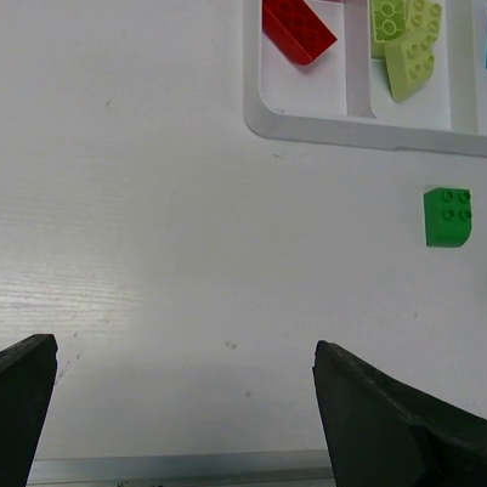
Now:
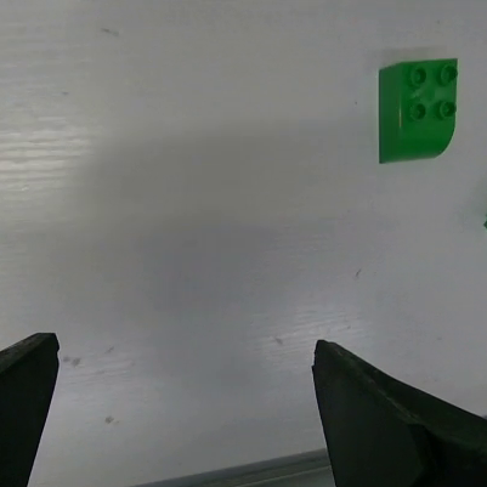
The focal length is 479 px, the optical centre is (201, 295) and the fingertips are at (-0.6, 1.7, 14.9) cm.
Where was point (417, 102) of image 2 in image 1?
[448, 209]
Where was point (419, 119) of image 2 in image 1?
[450, 219]
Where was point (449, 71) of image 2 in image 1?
[466, 194]
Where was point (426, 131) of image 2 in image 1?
[455, 228]
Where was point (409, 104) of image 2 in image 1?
[444, 209]
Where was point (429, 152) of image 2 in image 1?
[457, 242]
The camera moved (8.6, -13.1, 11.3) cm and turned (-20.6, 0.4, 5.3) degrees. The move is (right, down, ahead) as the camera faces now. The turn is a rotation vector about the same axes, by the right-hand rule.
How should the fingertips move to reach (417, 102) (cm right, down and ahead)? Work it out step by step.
Same point in image 1: (448, 209)
Lens distortion: small
Corrected for the turn = (448, 209) rotated by (20.6, -0.4, -5.3) degrees = (463, -17)
Parallax in y = -17 - 102 = -119 px
Pixels from centre = -17 - 295 = -312 px
Depth = (focal length * move down - pixels from centre * move ahead) / parallax = (479 * (-13.1) - (-312) * 11.3) / (-119) = (-6274.9 - (-3525.6)) / (-119) = -2749.3 / (-119) = 23.1 cm
Right of the camera ≈ 10.5 cm
Down from the camera ≈ -9.4 cm
Offset = (right, down, depth) - fingertips = (10.5, -9.4, 23.1) - (-0.6, 1.7, 14.9) = (11.1, -11.1, 8.2) cm
Between the fingers? no
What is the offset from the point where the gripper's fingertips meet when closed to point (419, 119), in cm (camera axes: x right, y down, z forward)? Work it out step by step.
Same point in image 1: (450, 219)
Lens distortion: small
Corrected for the turn = (450, 219) rotated by (20.6, -0.4, -5.3) degrees = (464, -4)
Parallax in y = -4 - 119 = -123 px
Pixels from centre = -4 - 295 = -299 px
Depth = (focal length * move down - pixels from centre * move ahead) / parallax = (479 * (-13.1) - (-299) * 11.3) / (-123) = (-6274.9 - (-3378.7)) / (-123) = -2896.2 / (-123) = 23.5 cm
Right of the camera ≈ 10.8 cm
Down from the camera ≈ -8.8 cm
Offset = (right, down, depth) - fingertips = (10.8, -8.8, 23.5) - (-0.6, 1.7, 14.9) = (11.4, -10.5, 8.6) cm
Between the fingers? no
